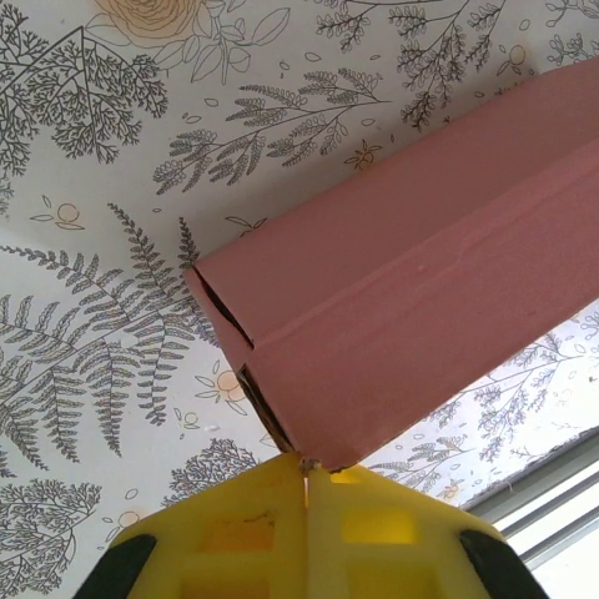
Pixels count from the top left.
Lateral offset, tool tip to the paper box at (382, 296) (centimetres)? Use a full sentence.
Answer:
To line the gripper up with the paper box at (382, 296), it needs to move 1.6cm right.
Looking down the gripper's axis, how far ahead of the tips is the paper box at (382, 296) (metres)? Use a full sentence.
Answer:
The approach-axis offset between the TCP and the paper box at (382, 296) is 0.024m.
